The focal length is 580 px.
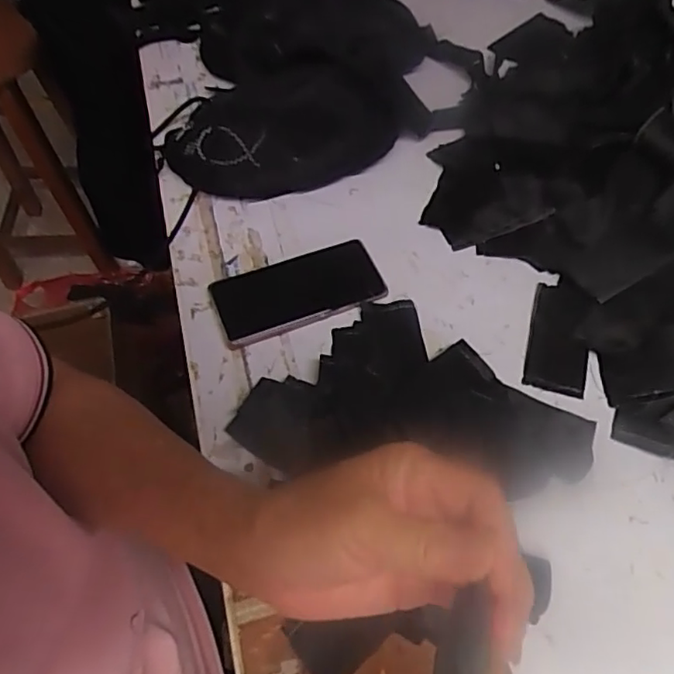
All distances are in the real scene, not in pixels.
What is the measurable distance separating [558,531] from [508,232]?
303mm

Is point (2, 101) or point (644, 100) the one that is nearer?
point (644, 100)

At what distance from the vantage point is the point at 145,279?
1430mm

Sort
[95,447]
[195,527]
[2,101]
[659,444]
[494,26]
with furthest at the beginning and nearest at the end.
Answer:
[2,101] → [494,26] → [659,444] → [95,447] → [195,527]

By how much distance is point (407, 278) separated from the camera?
58.2 centimetres

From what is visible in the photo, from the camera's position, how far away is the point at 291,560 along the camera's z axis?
0.22 meters

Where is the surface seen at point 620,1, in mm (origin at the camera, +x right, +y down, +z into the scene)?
(426, -503, 869)

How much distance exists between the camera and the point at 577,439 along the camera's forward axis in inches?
19.67

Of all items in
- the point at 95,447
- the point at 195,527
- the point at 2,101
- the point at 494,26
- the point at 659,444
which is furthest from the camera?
the point at 2,101

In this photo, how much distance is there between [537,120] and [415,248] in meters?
0.23

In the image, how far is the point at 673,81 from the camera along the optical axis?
650mm

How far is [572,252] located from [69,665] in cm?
52.9

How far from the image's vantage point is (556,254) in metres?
0.59

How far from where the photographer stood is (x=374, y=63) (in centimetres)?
66.0

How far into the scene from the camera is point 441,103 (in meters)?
0.73

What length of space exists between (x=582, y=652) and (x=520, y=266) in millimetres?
351

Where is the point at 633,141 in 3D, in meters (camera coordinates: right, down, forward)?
(0.308, -0.203, 0.602)

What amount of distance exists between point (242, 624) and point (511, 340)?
34.0cm

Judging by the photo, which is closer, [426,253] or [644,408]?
[644,408]

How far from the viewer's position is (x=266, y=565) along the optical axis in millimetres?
230

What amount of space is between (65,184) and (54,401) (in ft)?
3.63

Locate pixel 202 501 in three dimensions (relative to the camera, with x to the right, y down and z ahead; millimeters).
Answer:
(-61, 74, 261)

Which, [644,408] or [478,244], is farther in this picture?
[478,244]
